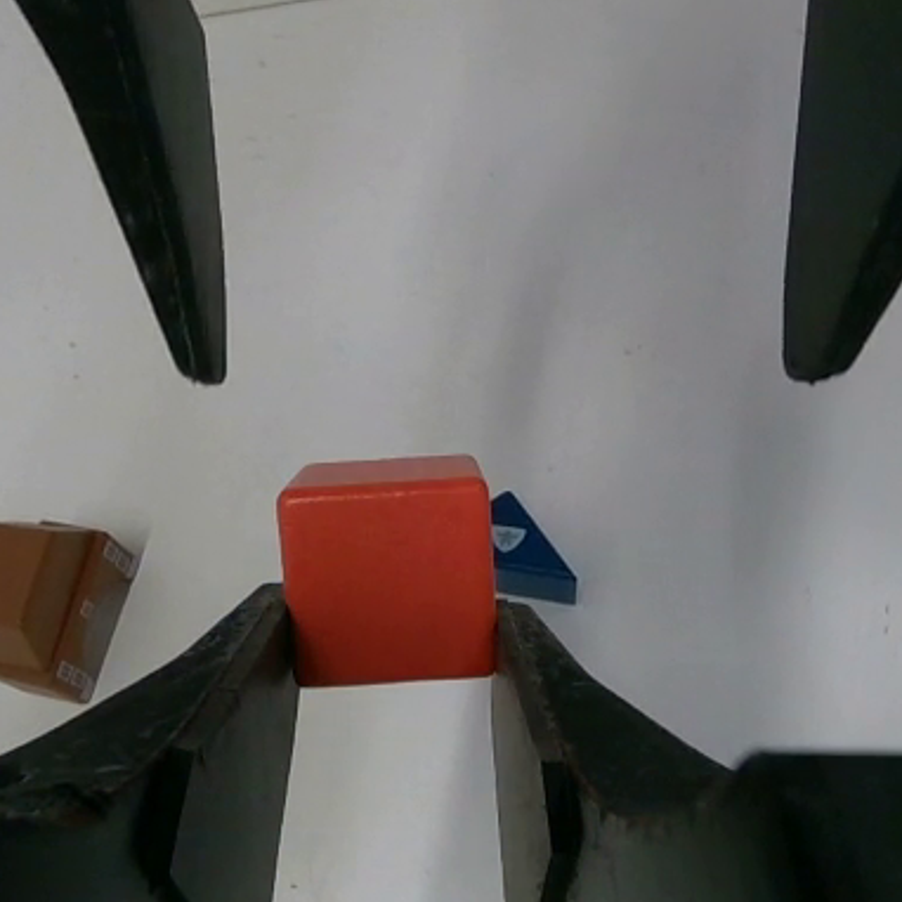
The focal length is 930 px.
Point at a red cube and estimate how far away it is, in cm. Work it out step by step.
Location: (388, 556)
Edges: (285, 577), (492, 564)
Size in the image = sqrt((492 - 285)^2 + (577 - 564)^2) = 207 px
Real size: about 2.9 cm
Distance from the camera = focal length * real size / size in the image = 930 * 2.9 / 207 = 13.0 cm
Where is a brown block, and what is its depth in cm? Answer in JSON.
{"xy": [15, 586], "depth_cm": 30.7}
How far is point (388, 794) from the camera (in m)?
0.316
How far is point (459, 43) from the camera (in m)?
0.457
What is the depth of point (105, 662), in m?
0.351
